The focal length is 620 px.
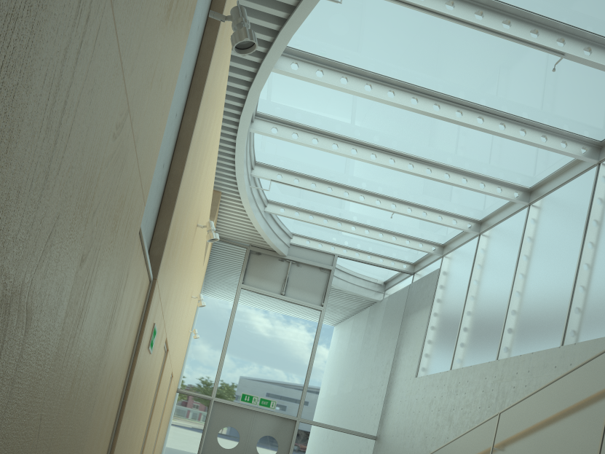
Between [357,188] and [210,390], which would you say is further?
[210,390]

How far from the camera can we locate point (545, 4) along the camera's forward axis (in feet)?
21.9

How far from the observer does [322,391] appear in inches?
545

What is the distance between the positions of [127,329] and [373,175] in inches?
339

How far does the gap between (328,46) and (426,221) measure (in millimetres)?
5339

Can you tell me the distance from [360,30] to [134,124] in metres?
6.20

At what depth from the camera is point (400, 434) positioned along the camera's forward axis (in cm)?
1227

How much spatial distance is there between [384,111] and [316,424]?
740 centimetres

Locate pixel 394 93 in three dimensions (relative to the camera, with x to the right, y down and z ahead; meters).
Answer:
(1.13, -1.55, 8.39)

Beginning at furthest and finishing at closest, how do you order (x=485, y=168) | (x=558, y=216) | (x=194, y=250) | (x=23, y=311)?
(x=485, y=168), (x=558, y=216), (x=194, y=250), (x=23, y=311)

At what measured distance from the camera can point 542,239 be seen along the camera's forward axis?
946 centimetres

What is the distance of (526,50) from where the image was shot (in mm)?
7333

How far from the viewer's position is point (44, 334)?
1.19 metres

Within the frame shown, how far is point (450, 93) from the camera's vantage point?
328 inches

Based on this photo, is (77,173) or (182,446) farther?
(182,446)

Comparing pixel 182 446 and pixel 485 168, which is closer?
pixel 485 168

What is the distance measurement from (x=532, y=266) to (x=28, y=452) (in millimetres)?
9164

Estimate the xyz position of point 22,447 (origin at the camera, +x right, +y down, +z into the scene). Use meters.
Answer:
(-0.55, 0.42, 1.17)

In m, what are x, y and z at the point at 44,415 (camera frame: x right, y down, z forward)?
(-0.56, 0.40, 1.30)

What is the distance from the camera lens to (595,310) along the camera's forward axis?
7462 mm

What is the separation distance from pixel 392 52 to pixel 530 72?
1548 mm

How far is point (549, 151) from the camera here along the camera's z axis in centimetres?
915

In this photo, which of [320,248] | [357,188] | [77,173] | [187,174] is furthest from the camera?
[320,248]
